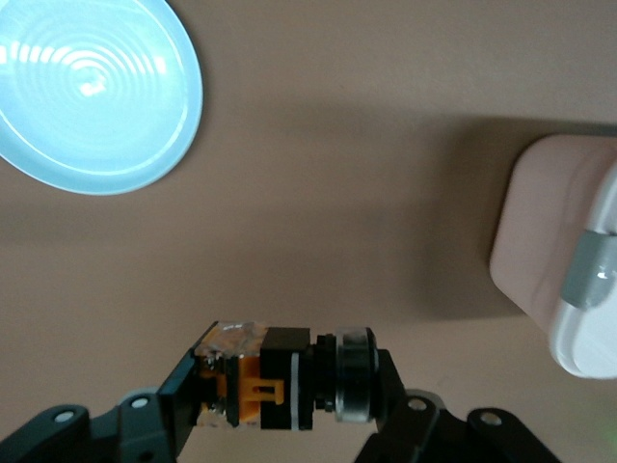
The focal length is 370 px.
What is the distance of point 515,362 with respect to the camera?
1.802 feet

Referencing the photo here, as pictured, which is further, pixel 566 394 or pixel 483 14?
pixel 566 394

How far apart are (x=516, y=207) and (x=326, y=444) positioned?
0.405m

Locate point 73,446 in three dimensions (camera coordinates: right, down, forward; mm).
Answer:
(-64, 56, 99)

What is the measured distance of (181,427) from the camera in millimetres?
126

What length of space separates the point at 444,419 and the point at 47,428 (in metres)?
0.112

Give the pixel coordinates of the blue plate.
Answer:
[93,92]

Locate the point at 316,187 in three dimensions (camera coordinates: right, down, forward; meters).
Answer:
(0.005, -0.050, 0.390)

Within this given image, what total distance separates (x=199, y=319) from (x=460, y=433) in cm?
35.6

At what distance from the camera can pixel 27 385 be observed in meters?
0.402

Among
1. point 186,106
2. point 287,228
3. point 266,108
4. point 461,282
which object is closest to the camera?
point 186,106

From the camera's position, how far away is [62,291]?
374 mm

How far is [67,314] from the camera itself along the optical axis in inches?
15.10

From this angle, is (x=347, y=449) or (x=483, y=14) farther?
(x=347, y=449)

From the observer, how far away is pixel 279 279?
419mm

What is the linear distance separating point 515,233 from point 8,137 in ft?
1.622

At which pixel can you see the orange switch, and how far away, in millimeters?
(251, 389), 128 millimeters

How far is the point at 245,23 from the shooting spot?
1.058 ft

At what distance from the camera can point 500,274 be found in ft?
1.444
